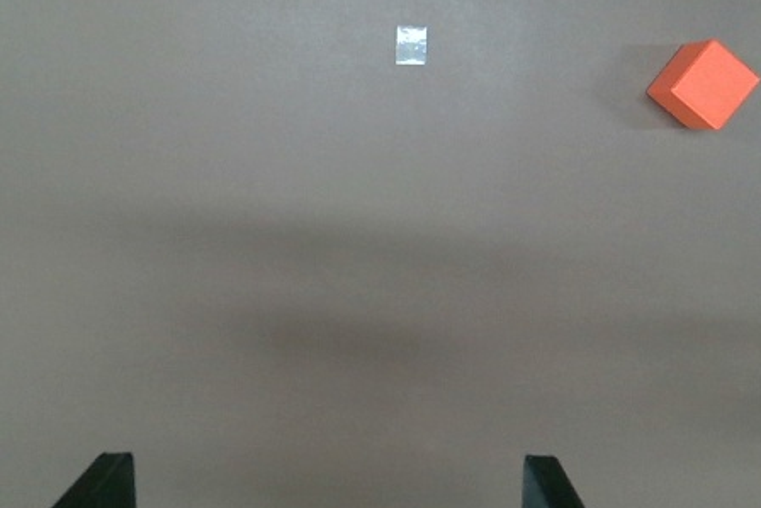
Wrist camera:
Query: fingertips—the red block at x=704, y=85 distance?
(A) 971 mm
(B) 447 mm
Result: (B)
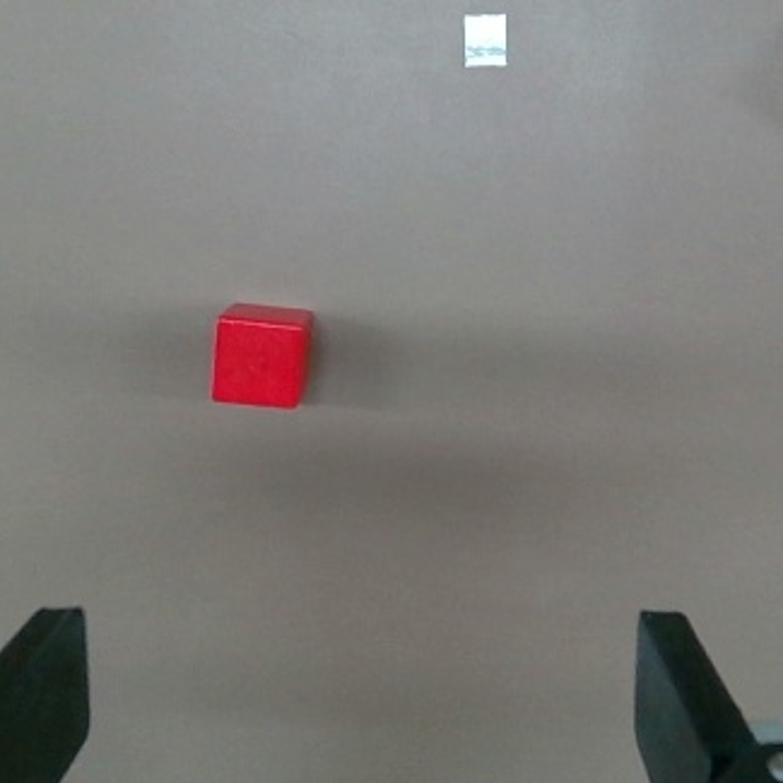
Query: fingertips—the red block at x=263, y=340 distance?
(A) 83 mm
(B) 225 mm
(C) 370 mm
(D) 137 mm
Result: (C)
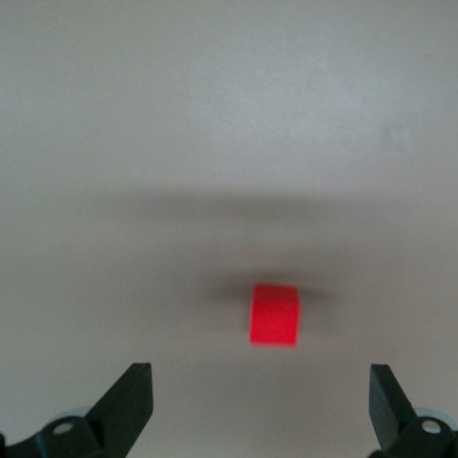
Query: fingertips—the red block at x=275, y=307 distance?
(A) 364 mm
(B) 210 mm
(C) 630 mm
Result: (B)
